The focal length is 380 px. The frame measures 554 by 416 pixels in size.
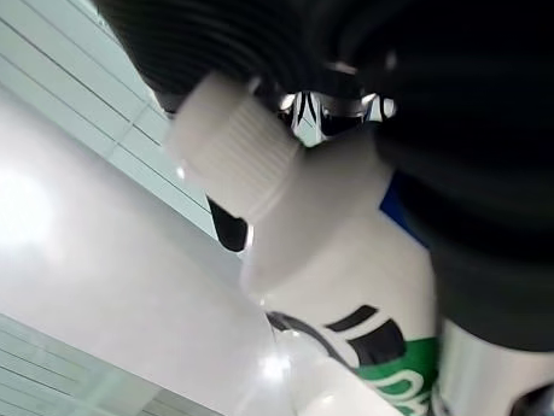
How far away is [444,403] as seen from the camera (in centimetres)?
9.3

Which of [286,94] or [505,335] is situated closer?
[505,335]

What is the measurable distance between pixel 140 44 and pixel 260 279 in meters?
0.05

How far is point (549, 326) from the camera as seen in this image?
0.05 metres

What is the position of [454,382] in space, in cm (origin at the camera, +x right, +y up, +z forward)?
(4.2, -4.2, 8.2)

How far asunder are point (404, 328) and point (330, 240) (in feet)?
0.10

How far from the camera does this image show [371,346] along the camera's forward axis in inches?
3.49

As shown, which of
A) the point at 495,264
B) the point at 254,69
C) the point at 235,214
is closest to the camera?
the point at 495,264

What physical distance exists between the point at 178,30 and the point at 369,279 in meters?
0.06

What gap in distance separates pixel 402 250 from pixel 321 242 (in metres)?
0.02

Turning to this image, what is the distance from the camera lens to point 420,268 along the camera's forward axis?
0.07 meters

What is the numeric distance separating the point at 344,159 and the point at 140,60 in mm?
41

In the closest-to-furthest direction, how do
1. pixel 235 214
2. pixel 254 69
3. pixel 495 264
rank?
pixel 495 264
pixel 254 69
pixel 235 214

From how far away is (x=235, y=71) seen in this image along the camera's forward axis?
0.07 meters

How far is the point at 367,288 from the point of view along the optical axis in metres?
0.08

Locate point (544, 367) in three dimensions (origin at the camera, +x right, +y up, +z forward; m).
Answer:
(0.048, -0.028, 0.060)

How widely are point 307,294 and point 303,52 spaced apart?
4.9cm

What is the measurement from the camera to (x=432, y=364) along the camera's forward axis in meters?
0.09

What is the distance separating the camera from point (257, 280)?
0.304 ft

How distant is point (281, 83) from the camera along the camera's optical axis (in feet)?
0.25

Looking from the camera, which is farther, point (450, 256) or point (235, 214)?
point (235, 214)

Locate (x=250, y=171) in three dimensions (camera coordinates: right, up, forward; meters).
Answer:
(-0.006, 0.008, 0.085)
